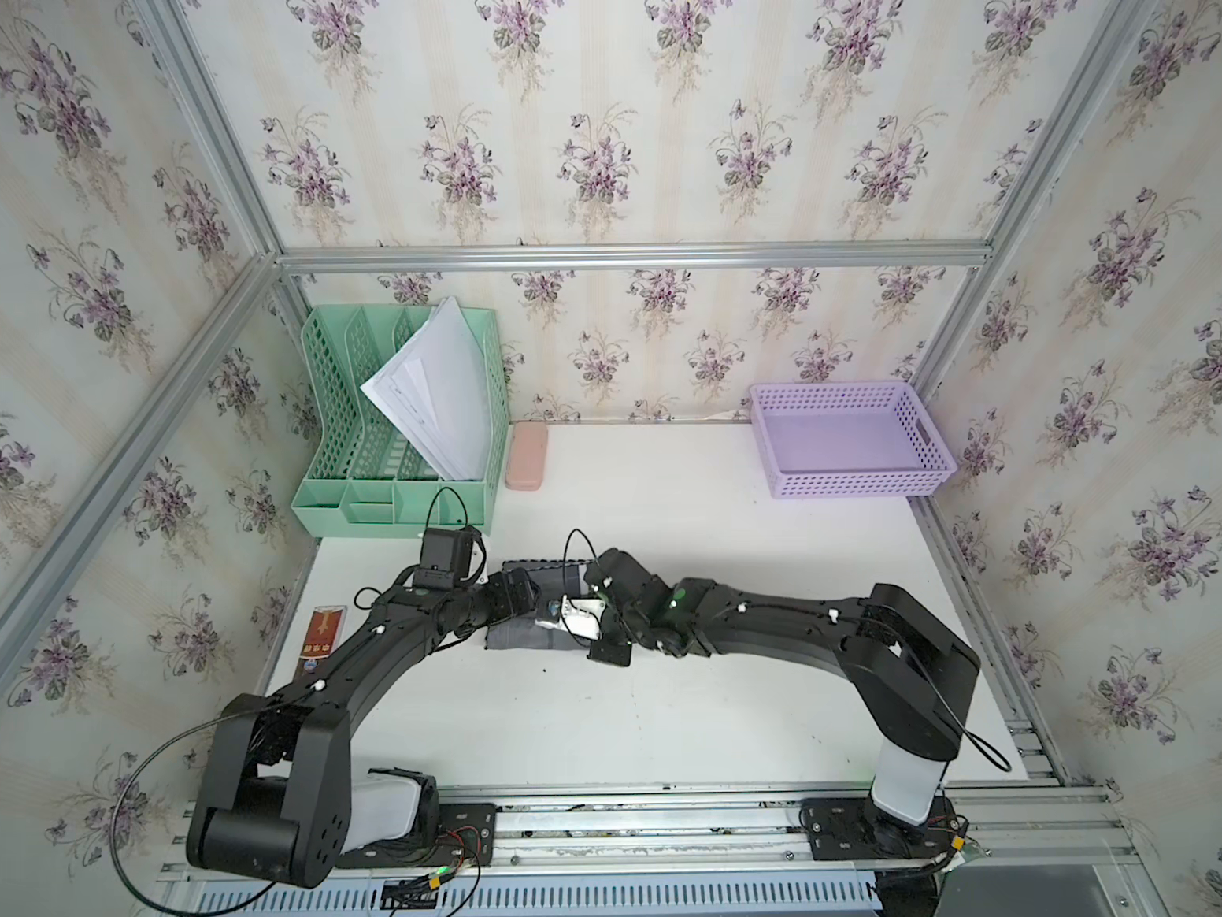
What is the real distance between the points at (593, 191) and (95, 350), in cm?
69.5
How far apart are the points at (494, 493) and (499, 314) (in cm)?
33.7
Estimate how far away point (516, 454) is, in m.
1.166
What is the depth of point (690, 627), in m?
0.611
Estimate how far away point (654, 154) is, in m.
0.877
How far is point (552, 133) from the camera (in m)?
0.856
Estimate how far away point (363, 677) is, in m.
0.502
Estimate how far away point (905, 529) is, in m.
1.081
